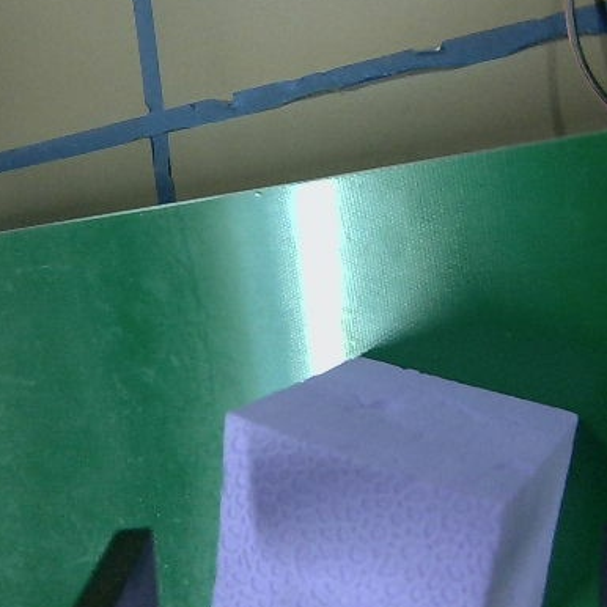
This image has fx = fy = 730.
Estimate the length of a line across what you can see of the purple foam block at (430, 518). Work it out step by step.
Physical span ≈ 7.8 cm
Edges: (222, 501), (554, 529)
Apparent span = √((554 − 222)² + (529 − 501)²) = 333 px
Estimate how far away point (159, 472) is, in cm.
24.8
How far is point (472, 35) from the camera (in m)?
0.25
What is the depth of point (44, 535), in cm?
27.9
